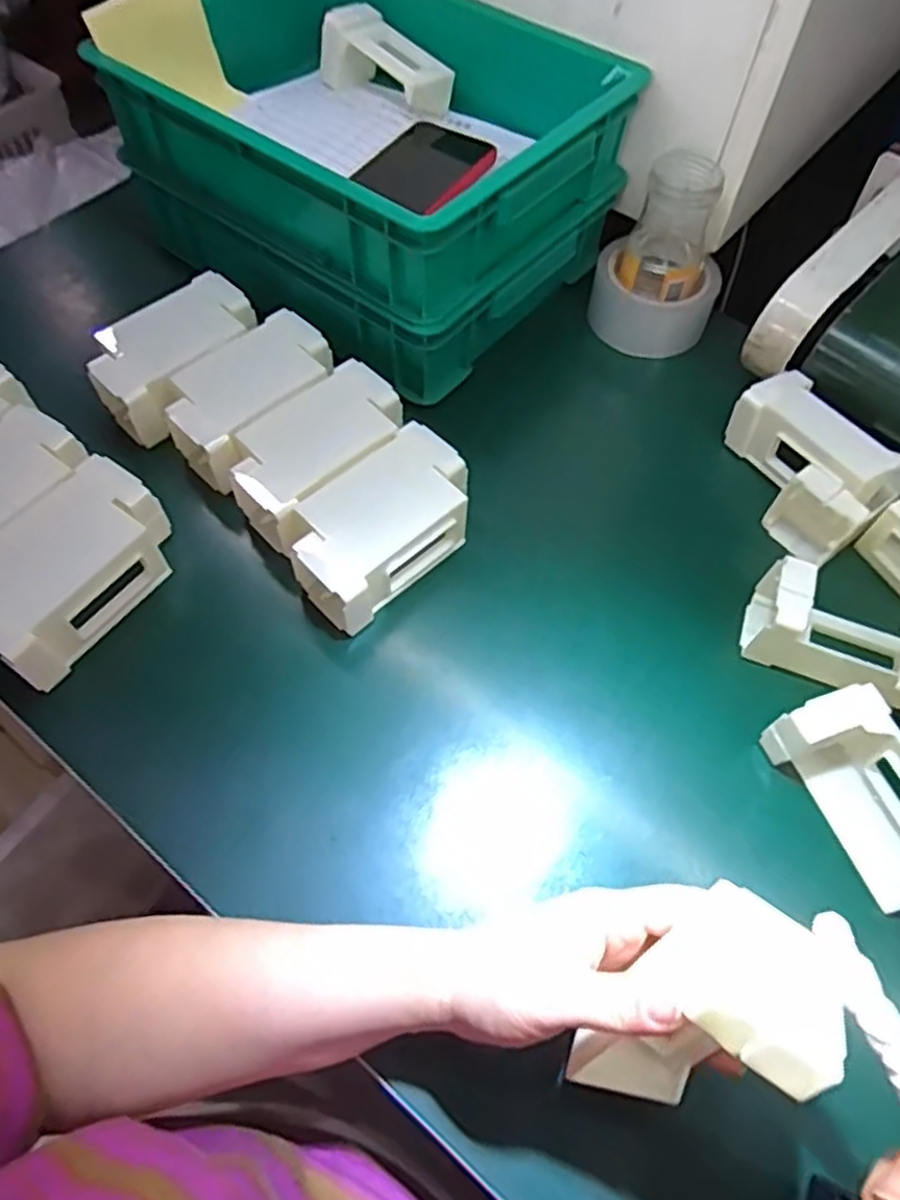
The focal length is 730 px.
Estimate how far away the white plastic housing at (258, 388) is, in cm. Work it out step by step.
Edge pixels: (309, 323), (188, 465)
True size ~ 13.4 cm
Apparent size = sqrt((309 - 188)**2 + (465 - 323)**2) = 187 px
Depth = focal length * true size / apparent size = 730 * 13.4 / 187 = 52.3 cm
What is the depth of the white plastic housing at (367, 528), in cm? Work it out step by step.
Edge pixels: (302, 589), (460, 457)
True size ~ 13.6 cm
Apparent size = sqrt((460 - 302)**2 + (589 - 457)**2) = 206 px
Depth = focal length * true size / apparent size = 730 * 13.6 / 206 = 48.2 cm
